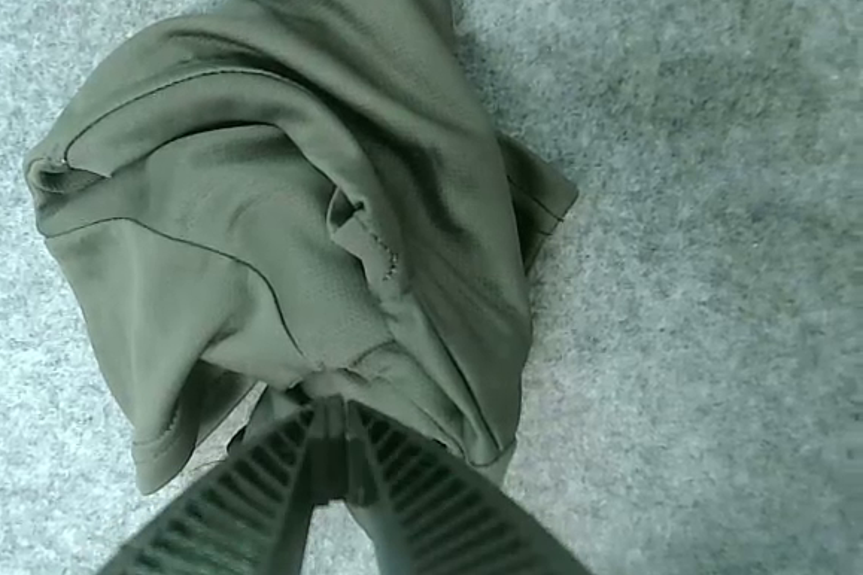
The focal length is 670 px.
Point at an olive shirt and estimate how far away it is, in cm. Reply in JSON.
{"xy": [283, 212], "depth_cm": 18.7}
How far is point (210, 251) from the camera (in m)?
0.195
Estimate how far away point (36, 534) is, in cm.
26.8
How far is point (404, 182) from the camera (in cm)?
19.4
